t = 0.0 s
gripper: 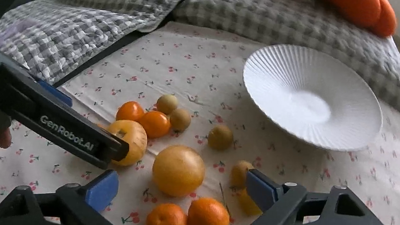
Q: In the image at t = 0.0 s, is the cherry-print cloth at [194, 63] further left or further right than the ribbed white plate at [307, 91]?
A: left
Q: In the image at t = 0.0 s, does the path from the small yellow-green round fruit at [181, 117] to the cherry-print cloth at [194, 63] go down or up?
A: up
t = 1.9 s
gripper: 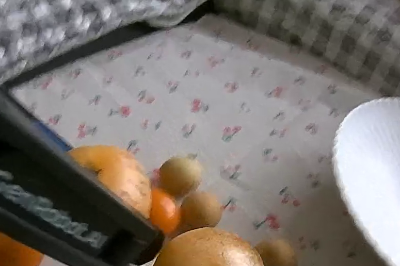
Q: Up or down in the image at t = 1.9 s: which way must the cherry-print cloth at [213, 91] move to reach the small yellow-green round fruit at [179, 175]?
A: down
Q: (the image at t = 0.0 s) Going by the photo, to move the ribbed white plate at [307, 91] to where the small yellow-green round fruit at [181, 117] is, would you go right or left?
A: left
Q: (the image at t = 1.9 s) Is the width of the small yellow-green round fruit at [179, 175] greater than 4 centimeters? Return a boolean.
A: False
